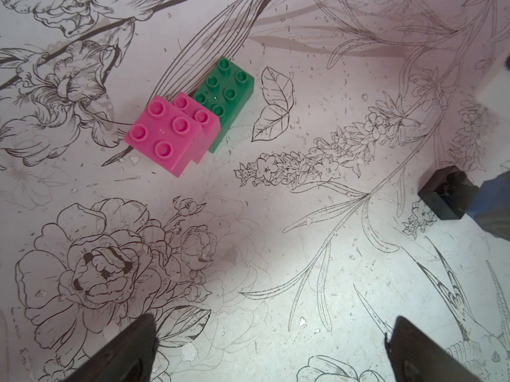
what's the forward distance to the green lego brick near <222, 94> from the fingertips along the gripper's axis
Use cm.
13.7 centimeters
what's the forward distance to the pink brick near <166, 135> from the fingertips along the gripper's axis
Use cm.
7.4 centimeters
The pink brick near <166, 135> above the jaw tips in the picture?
yes
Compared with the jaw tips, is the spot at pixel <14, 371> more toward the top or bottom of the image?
bottom
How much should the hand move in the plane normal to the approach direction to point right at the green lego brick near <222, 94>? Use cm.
4.0 centimeters to the left, 7.0 centimeters up
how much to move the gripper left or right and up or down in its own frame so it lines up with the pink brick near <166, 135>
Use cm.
6.2 centimeters to the left, 5.5 centimeters up
